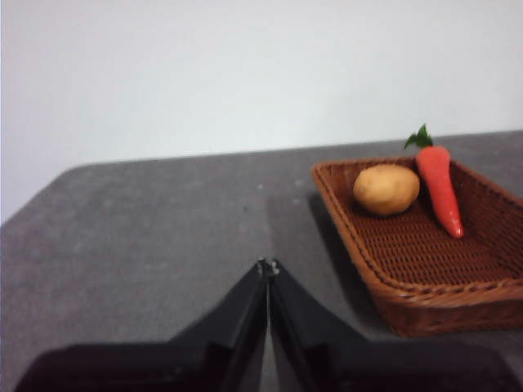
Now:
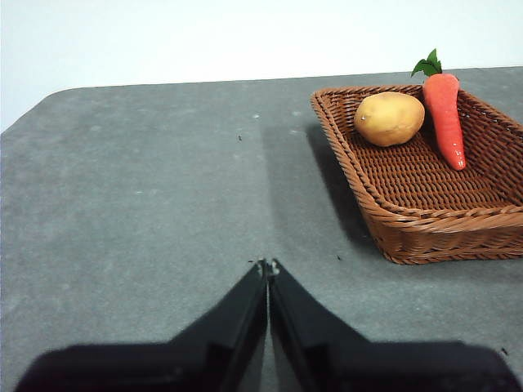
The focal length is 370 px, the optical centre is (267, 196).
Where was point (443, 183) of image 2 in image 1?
[442, 251]
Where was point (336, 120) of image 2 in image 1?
[335, 192]
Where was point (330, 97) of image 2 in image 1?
[329, 170]
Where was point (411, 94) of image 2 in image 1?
[405, 165]
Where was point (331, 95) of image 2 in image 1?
[330, 168]
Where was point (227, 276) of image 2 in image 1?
hidden
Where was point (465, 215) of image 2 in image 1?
[464, 289]
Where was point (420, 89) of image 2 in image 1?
[413, 161]
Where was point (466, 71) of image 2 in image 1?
[458, 137]
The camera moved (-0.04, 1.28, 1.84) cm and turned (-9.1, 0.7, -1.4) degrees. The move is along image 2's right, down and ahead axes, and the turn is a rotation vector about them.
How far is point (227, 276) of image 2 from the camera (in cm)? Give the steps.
Match in image 1: hidden, so can't triangulate
Depth by eye ~ 28.8 cm
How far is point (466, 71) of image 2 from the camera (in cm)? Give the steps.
Match in image 1: (458, 137)
Lens distortion: small
Corrected for the turn = (458, 137) rotated by (9.1, -0.7, 1.4) degrees = (462, 80)
Disparity in y = 80 - 71 = 9 px, too small to triangulate
Depth by eye ~ 76.5 cm
